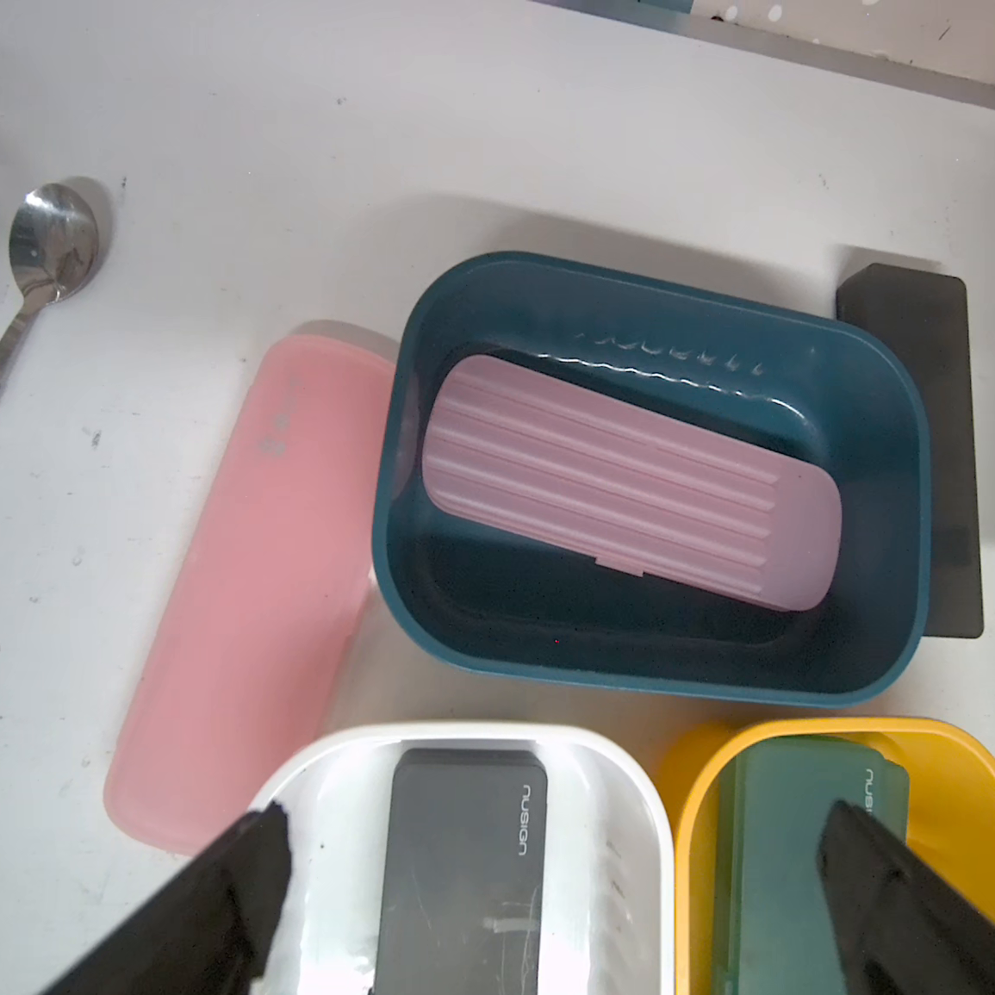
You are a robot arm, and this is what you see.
<question>Does the width of the smooth pink case at (230, 705) exceed 20cm?</question>
<answer>No</answer>
<question>I want to know how far the smooth pink case at (230, 705) is from the camera. (in cm) Number only.</question>
<answer>25.4</answer>
<question>Need depth of the blue tub from the camera. (in cm) Number only.</question>
<answer>30.9</answer>
